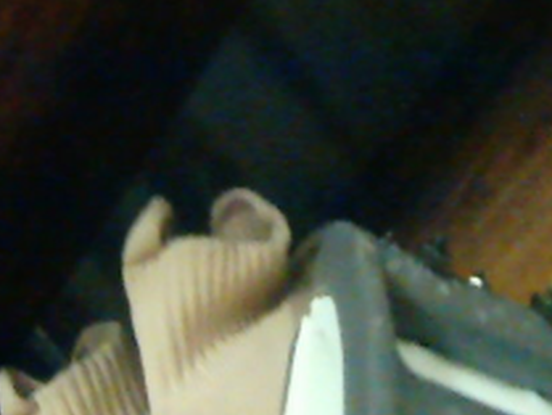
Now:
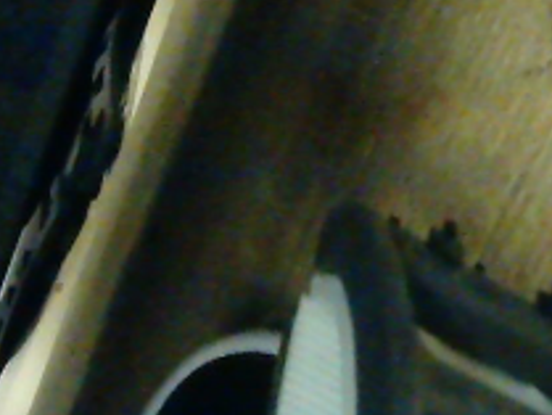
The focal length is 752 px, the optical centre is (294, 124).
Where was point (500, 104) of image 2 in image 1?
out of view
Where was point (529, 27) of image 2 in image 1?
out of view
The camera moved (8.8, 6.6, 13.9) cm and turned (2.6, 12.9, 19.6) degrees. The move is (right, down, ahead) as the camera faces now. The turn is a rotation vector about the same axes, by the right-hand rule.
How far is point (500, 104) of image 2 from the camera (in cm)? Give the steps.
Same point in image 1: out of view, so can't triangulate
Depth by eye ≈ 11.0 cm
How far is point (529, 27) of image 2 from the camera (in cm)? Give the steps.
Same point in image 1: out of view, so can't triangulate
Depth by eye ≈ 10.9 cm
